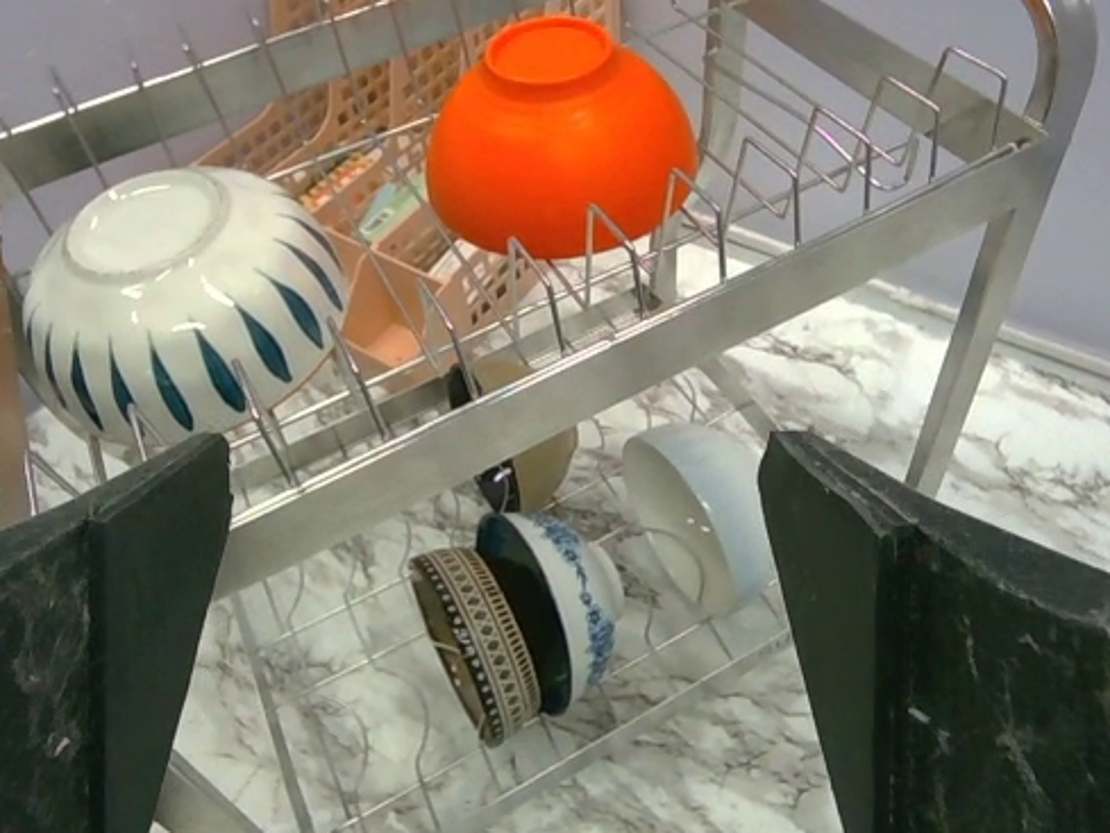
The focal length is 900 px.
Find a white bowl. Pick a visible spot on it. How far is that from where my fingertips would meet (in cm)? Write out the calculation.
Where the fingertips would meet: pixel (496, 445), depth ~ 14.9 cm
White bowl: pixel (194, 275), depth ~ 28.8 cm
Ahead = object depth - fingertip depth = 28.8 - 14.9 = 13.9 cm
Right of the fingertips ~ -10.4 cm
Down from the fingertips ~ -3.8 cm
Distance = sqrt(ahead**2 + right**2 + down**2) = sqrt(13.9**2 + (-10.4)**2 + (-3.8)**2) = 17.8 cm
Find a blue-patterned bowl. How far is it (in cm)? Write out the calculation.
Location: (575, 570)
Opposite edges: (529, 515), (596, 682)
Apparent size = sqrt((596 - 529)**2 + (682 - 515)**2) = 180 px
Physical size ~ 9.6 cm
Distance from the camera = focal length * physical size / apparent size = 900 * 9.6 / 180 = 48.0 cm
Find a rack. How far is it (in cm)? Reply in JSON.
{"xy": [616, 343], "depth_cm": 28.0}
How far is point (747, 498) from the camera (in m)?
0.498
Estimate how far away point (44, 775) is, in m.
0.089
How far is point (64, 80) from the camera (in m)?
0.730
